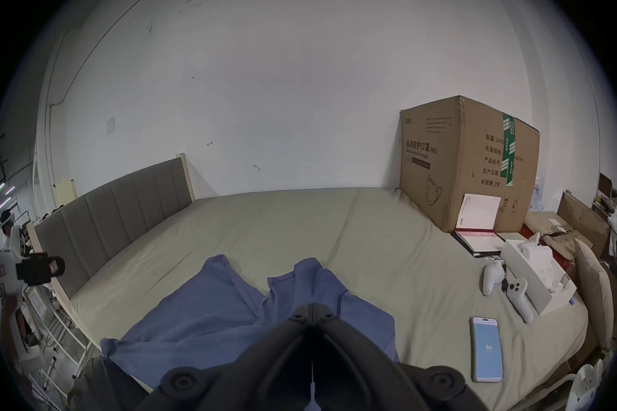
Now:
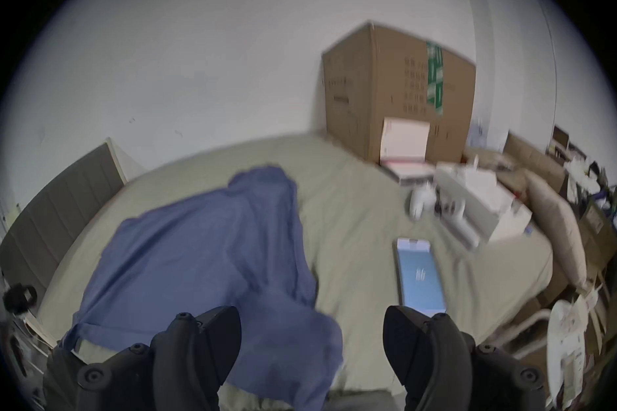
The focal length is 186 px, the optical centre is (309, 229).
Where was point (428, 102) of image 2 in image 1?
[502, 175]
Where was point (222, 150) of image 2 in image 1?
[300, 196]
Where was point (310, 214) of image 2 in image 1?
[403, 286]
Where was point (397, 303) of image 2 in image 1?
[469, 371]
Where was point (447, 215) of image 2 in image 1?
[512, 291]
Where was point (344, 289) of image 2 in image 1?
[433, 360]
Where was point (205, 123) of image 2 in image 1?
[285, 165]
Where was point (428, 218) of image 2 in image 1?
[497, 294]
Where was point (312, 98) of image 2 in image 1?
[388, 155]
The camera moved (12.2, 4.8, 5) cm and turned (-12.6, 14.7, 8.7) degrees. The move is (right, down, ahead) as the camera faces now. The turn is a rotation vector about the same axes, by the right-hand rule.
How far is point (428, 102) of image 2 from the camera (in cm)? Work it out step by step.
Match in image 1: (502, 175)
Lens distortion: too large to triangulate
Depth ≈ 48.3 cm
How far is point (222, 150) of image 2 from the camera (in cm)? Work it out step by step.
Match in image 1: (300, 196)
Lens distortion: too large to triangulate
Depth ≈ 91.4 cm
